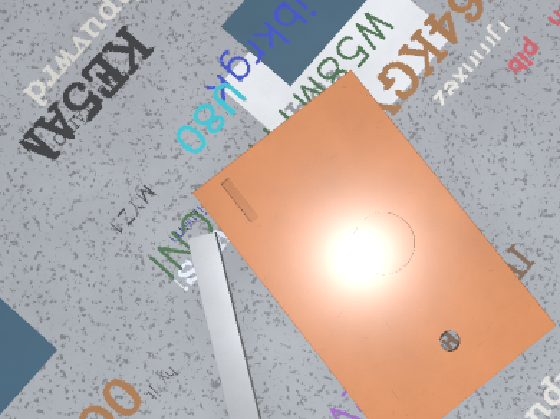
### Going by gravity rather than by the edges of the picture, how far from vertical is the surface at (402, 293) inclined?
approximately 90 degrees

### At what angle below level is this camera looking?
approximately 84 degrees

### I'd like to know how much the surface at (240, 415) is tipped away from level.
approximately 0 degrees

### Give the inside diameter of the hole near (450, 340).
approximately 1.3 cm

